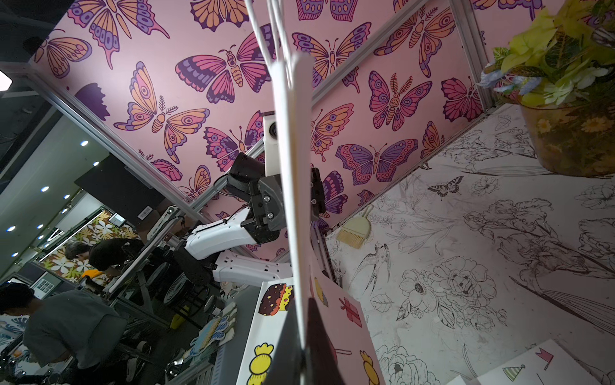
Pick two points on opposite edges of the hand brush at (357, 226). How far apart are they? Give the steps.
Physical size ~ 15.3 cm
Edges: (347, 243), (372, 205)
Size in the image = sqrt((372 - 347)**2 + (243 - 205)**2) = 45 px
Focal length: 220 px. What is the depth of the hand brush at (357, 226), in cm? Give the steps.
Depth = focal length * physical size / size in the image = 220 * 15.3 / 45 = 74.8 cm
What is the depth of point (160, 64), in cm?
61.0
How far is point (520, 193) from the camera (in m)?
0.47
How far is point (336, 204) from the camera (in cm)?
84.3
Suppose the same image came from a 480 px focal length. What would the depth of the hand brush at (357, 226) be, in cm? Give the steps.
Depth = focal length * physical size / size in the image = 480 * 15.3 / 45 = 163.2 cm
